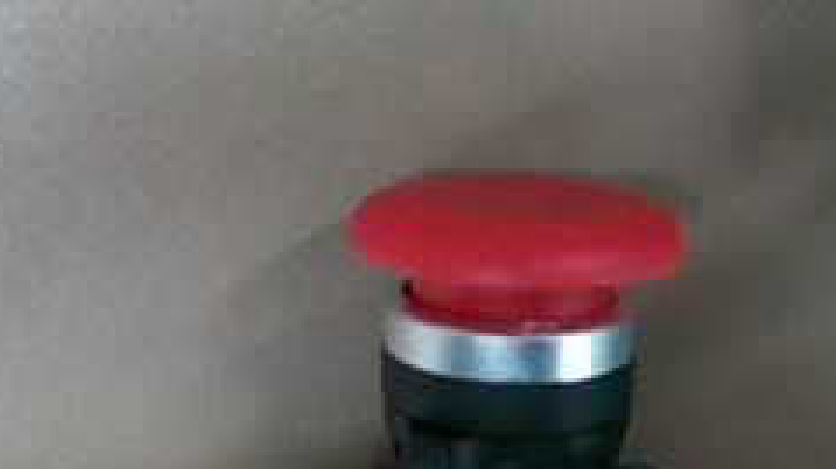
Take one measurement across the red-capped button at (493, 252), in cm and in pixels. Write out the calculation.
Physical size ≈ 3.7 cm
Edges: (355, 252), (683, 252)
Size in the image = 683 - 355 = 328 px
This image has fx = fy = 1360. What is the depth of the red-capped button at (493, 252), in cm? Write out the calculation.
Depth = focal length · physical size / size in the image = 1360 · 3.7 / 328 = 15.3 cm
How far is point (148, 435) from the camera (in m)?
0.18
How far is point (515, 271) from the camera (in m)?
0.14
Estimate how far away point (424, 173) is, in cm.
17.6
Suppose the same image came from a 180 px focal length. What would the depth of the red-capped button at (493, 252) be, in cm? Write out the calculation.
Depth = focal length · physical size / size in the image = 180 · 3.7 / 328 = 2.0 cm
